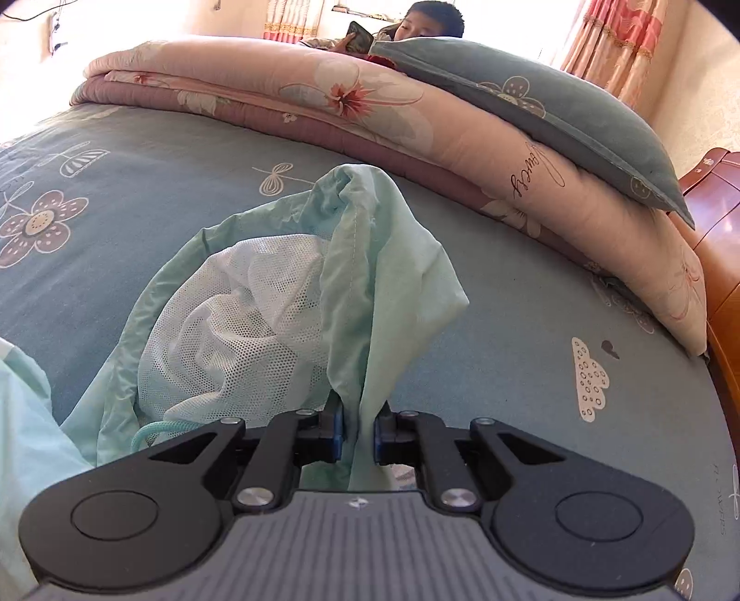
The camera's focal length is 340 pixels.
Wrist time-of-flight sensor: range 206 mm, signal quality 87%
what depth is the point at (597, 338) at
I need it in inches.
Approx. 16.8 inches
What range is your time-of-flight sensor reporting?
206 mm
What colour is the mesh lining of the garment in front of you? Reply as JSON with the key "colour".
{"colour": "white"}
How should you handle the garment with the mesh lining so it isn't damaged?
Lift gently, don't snag the mesh
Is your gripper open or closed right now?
Closed, pinching fabric
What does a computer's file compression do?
It encodes data so that a file takes up less storage space.
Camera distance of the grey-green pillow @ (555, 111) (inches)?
Approx. 18.9 inches
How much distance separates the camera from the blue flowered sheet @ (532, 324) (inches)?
Approx. 15.8 inches
